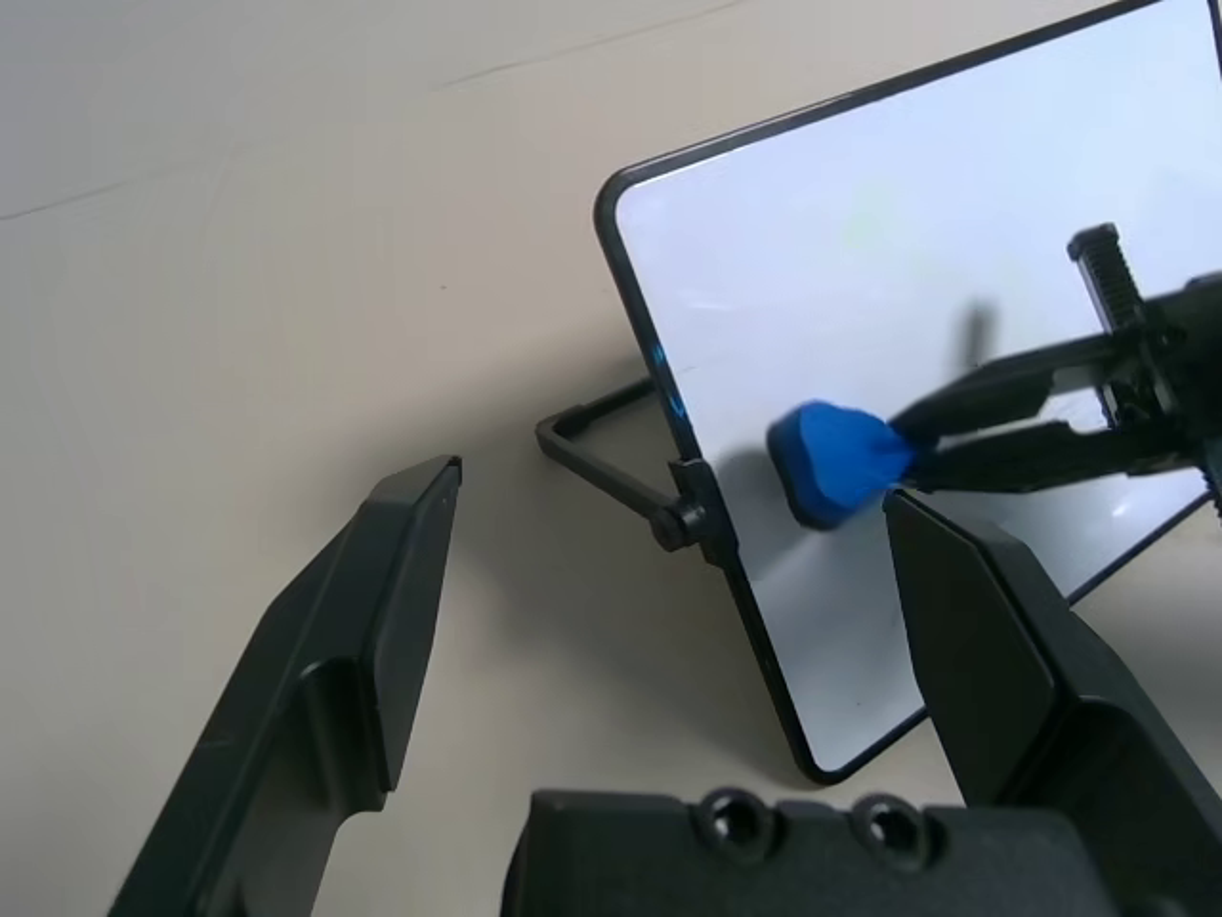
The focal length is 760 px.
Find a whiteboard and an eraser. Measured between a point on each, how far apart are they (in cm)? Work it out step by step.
Whiteboard: pixel (898, 268), depth ≈ 24.4 cm
Eraser: pixel (839, 461), depth ≈ 23.1 cm
Gap in the image plane ≈ 6.7 cm
Depth gap = 24.4 - 23.1 = 1.3 cm
Distance = √(gap in the image plane² + depth gap²) = √(6.7² + 1.3²) = 6.8 cm
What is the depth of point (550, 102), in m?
0.429
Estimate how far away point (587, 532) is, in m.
0.305
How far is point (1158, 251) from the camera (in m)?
0.299
